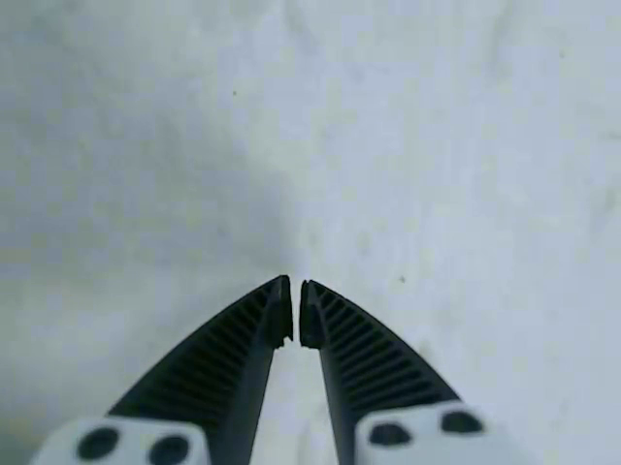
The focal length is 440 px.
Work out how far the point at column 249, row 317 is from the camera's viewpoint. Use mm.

Approximately 111 millimeters.

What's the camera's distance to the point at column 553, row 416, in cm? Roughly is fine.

Approximately 16 centimeters.

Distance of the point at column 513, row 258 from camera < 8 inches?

Yes.

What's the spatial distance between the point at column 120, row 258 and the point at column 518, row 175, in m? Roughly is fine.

Approximately 0.12 meters.

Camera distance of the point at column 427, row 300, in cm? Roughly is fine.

Approximately 14 centimeters.

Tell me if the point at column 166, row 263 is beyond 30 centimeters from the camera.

No.

